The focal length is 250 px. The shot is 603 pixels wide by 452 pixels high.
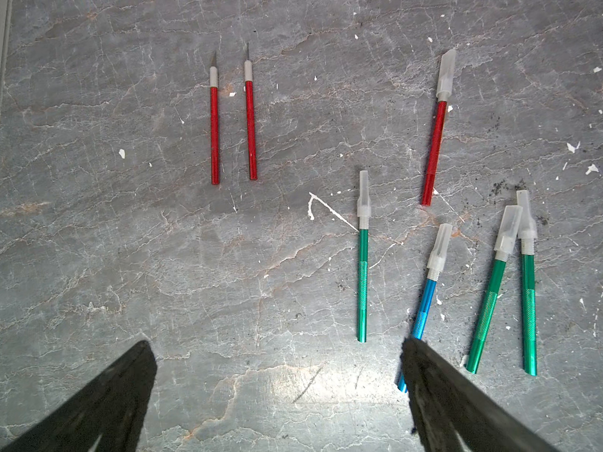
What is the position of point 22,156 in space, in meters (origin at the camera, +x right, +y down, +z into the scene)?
(-0.303, -0.071, 0.245)

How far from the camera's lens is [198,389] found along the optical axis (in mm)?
235

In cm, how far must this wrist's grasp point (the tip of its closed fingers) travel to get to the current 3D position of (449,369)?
5.5

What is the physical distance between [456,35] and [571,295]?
24.8 centimetres

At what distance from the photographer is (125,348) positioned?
0.23m

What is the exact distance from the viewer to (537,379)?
0.791 feet

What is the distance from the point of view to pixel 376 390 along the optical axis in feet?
0.78

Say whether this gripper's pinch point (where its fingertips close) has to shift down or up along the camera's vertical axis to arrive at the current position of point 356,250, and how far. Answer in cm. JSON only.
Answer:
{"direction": "up", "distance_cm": 2.6}

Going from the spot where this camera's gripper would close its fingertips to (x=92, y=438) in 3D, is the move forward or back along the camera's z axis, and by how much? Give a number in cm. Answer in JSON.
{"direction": "back", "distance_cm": 3.3}

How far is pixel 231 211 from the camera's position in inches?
9.63

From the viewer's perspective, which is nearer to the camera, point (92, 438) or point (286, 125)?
point (92, 438)

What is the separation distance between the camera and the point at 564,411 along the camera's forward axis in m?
0.24

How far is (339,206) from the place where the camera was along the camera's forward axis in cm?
24.7

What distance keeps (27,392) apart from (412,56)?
491mm

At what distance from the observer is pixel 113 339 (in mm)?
236

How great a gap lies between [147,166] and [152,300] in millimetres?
127

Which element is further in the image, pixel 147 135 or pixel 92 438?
pixel 147 135

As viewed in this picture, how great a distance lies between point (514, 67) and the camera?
0.26 meters

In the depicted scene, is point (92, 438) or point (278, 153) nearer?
point (92, 438)

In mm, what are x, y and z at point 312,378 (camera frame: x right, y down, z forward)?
(9, 129, 237)

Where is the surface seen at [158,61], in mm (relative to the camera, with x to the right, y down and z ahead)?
(-154, -165, 253)

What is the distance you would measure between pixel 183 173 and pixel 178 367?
0.18m

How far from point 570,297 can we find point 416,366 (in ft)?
0.81

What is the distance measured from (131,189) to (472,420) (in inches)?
11.43

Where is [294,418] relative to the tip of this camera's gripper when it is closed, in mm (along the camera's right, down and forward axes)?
(1, 115, 138)
